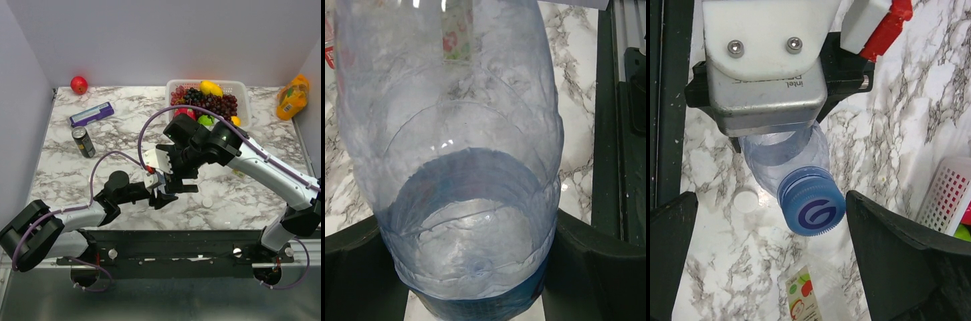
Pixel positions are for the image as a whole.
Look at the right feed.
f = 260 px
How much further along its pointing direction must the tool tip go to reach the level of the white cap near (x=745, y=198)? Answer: 139 millimetres
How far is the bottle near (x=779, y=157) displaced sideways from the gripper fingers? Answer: 5 millimetres right
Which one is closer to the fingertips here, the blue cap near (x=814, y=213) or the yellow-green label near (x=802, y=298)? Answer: the blue cap
